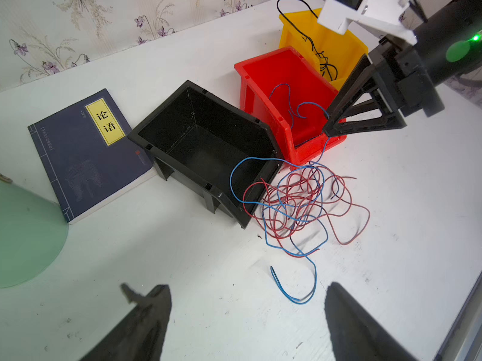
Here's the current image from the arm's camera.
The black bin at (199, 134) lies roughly 296 mm from the fingertips.
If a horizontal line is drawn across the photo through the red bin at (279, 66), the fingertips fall below it.
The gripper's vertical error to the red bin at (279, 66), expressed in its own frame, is 90 mm up.
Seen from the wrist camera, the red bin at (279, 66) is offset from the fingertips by 57 mm right.
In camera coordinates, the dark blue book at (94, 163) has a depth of 305 mm.
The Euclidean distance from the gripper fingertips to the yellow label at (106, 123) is 362 mm.
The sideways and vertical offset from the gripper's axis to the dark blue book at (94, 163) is 232 mm left and 32 mm down.
